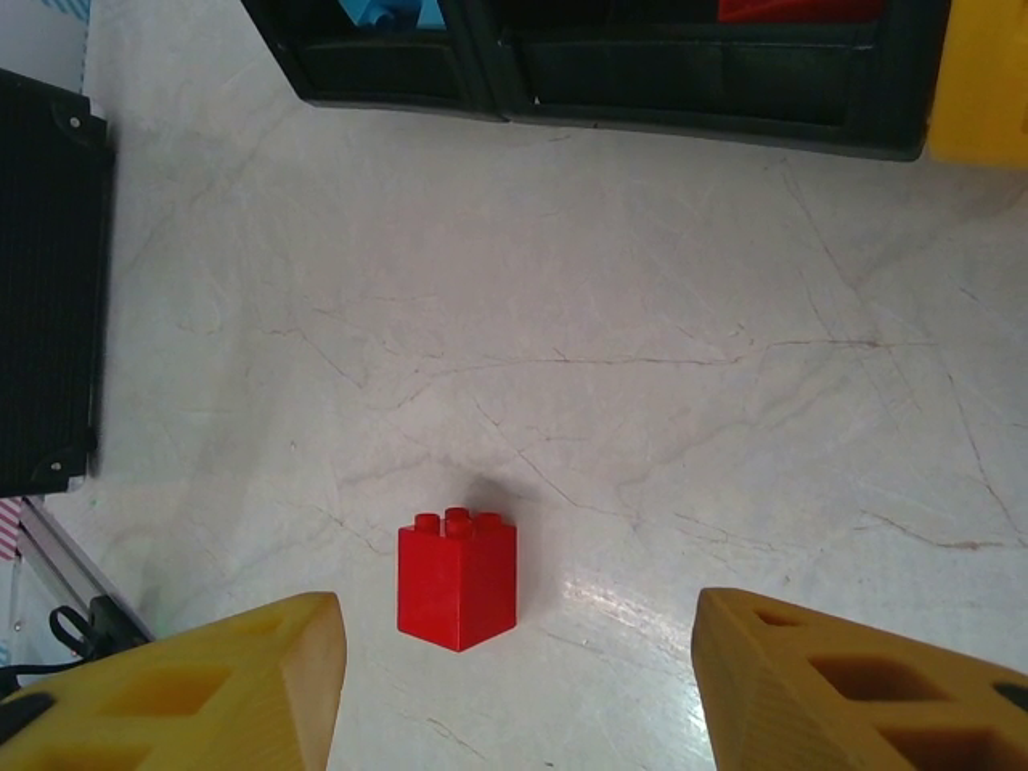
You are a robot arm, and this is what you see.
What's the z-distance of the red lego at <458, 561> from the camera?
21.4 cm
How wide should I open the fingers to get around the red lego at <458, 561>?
4.3 cm
